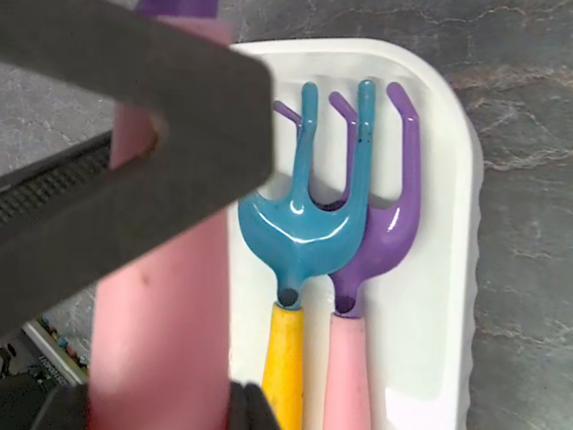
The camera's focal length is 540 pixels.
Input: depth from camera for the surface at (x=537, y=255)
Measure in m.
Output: 0.281
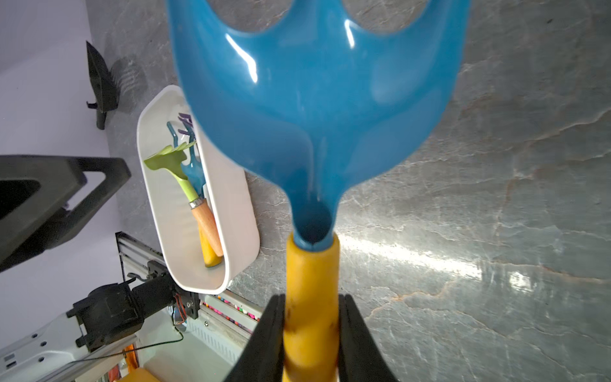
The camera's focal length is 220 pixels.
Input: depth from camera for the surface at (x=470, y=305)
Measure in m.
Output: 0.181
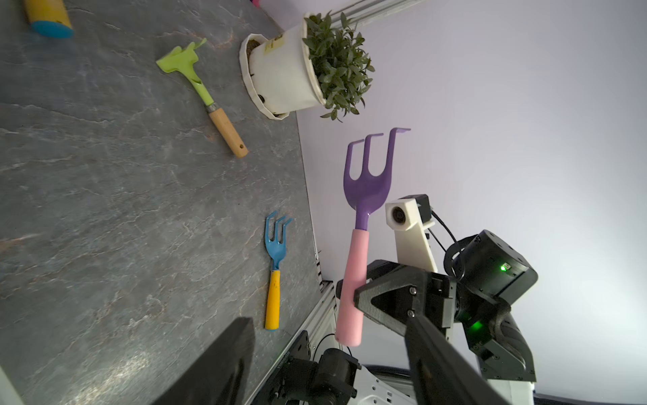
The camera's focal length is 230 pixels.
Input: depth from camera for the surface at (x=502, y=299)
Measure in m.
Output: 0.254
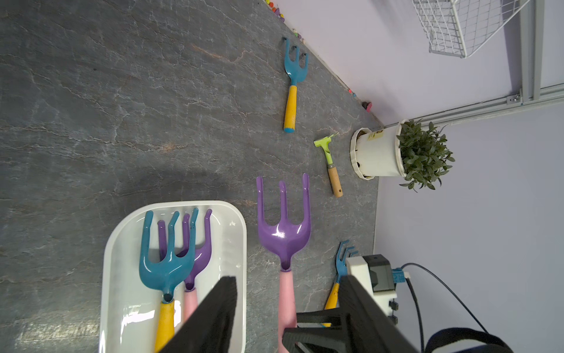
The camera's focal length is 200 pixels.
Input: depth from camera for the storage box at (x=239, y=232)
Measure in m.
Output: 0.309
